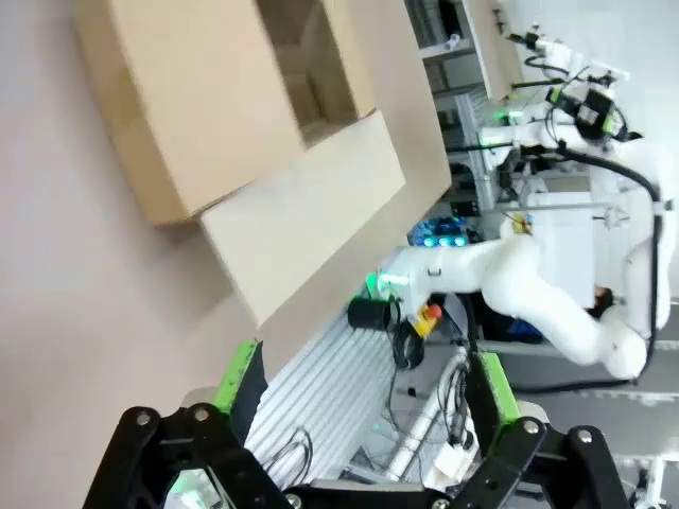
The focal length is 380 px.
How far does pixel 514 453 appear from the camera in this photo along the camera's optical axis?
0.259 feet

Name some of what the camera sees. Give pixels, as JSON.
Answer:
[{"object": "table", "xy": [64, 318]}, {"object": "open-flapped box", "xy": [202, 118]}]

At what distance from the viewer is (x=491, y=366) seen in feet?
0.404

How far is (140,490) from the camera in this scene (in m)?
0.077

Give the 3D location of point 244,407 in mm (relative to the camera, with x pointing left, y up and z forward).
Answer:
(28, -46, 115)

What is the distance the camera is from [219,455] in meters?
0.082

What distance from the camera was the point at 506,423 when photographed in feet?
0.313

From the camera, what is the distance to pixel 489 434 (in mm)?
106

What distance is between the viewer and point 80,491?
0.898 feet

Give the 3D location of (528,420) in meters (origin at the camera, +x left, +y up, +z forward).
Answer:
(-0.054, -0.043, 0.090)

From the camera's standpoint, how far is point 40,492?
23.6 cm
